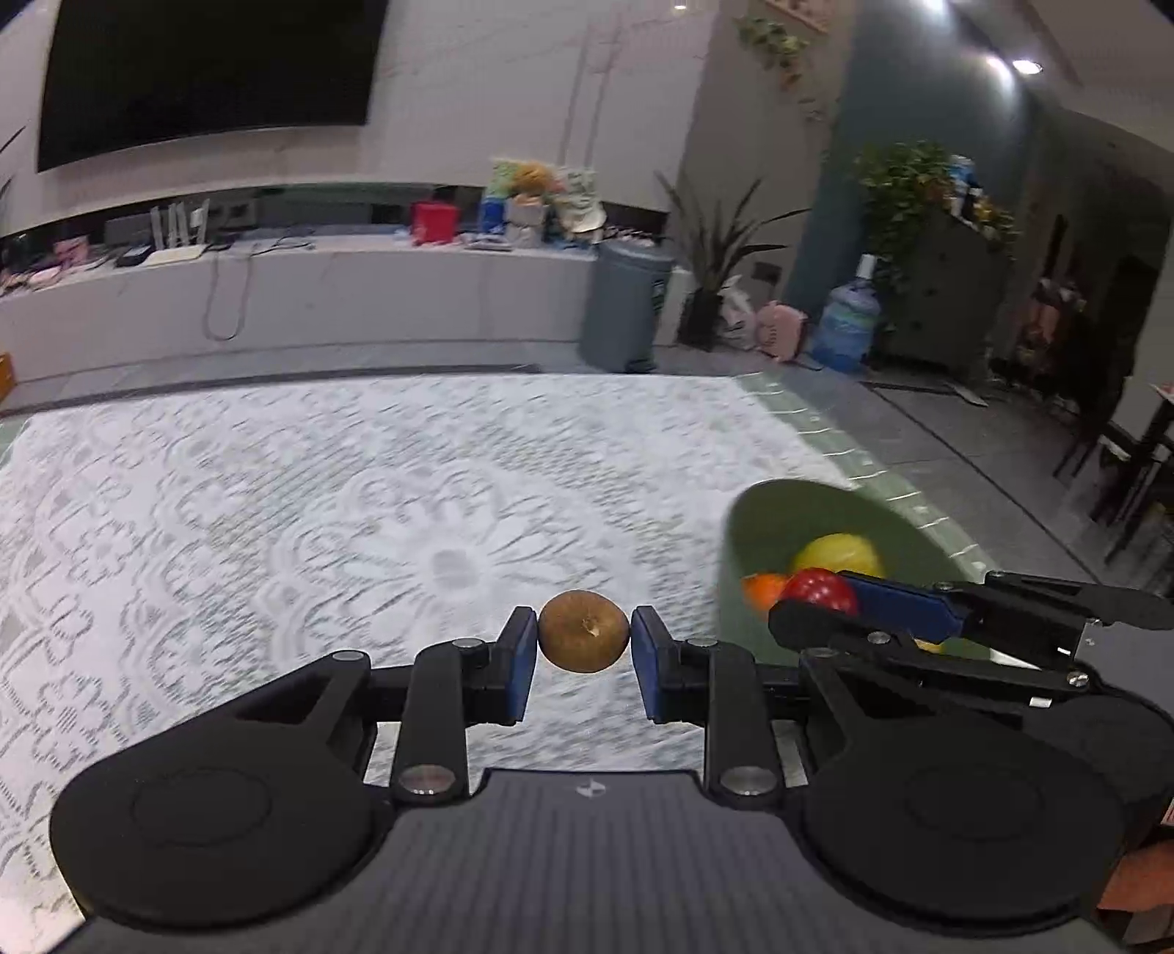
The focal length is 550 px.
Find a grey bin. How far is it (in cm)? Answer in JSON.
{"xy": [629, 279], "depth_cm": 160.2}
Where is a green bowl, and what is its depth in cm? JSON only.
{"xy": [772, 518], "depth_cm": 36.6}
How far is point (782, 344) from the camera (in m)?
2.23
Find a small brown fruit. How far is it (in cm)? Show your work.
Position in the image: (580, 627)
Endpoints: (584, 591), (584, 672)
Size in the image = 672 - 591 = 81 px
Actual size ~ 2.3 cm
Distance from the camera = focal length * actual size / size in the image = 550 * 2.3 / 81 = 15.6 cm
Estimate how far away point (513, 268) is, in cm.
165.8
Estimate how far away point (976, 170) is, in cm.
234.1
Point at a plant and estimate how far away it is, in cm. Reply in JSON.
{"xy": [715, 246], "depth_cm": 197.6}
